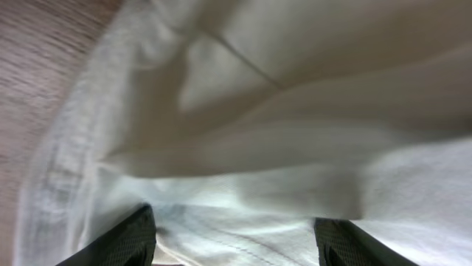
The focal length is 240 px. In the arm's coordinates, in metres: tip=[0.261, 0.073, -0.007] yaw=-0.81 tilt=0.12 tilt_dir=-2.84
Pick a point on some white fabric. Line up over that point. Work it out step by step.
White fabric: at (264, 114)
Going straight down, the gripper lands at: (235, 211)
Error right in the picture ≈ 0.009 m
Error up in the picture ≈ 0.044 m
Picture right, in the arm's axes = (cos(yaw), sin(yaw)) = (cos(-0.81), sin(-0.81)) = (0.689, -0.724)
Picture up, in the arm's axes = (-sin(yaw), cos(yaw)) = (0.724, 0.689)
Move = error right × picture right + error up × picture up = 0.009 × (0.689, -0.724) + 0.044 × (0.724, 0.689) = (0.038, 0.024) m
Target = tip + move = (0.261, 0.073) + (0.038, 0.024) = (0.299, 0.097) m
Length of the move = √(0.038² + 0.024²) = 0.045 m
Lined up before moving (within 0.02 m)? 0.045 ≥ 0.02, so no
